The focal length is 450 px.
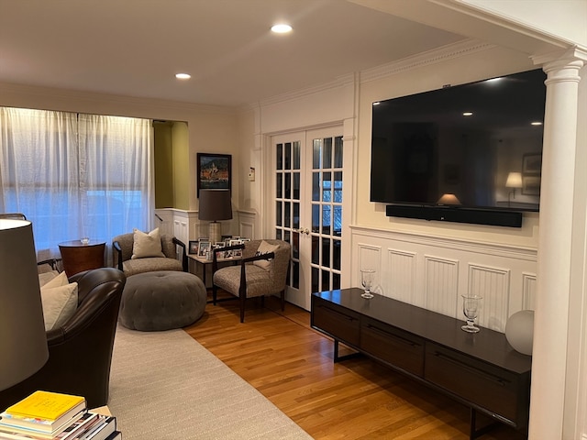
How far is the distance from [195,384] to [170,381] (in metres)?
0.20

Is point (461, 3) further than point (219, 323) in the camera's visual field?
No

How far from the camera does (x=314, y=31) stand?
9.56 feet

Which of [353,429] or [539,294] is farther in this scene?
[353,429]

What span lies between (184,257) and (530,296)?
4.11 meters

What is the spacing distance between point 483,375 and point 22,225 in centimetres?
232

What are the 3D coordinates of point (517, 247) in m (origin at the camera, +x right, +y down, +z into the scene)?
(1.39, 0.17, 2.77)

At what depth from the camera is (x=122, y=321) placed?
14.1ft

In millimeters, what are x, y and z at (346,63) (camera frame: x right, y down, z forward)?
(437, -1295, 3689)

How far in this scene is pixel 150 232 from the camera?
18.4ft

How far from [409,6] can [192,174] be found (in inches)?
180

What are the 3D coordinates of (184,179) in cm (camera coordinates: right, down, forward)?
(-146, -55, 599)

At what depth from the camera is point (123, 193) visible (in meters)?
5.72

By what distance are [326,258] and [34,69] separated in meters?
3.27

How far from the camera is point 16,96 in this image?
469cm

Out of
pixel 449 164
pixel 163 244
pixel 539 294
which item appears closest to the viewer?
pixel 539 294

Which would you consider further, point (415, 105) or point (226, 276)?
point (226, 276)

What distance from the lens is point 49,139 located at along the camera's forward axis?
17.0 ft

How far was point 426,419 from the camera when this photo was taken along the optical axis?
9.12 ft

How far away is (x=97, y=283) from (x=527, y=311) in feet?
8.41

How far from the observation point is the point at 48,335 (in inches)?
94.2

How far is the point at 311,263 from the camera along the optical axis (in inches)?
194

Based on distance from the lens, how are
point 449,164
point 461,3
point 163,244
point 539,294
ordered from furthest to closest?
point 163,244 > point 449,164 > point 539,294 > point 461,3
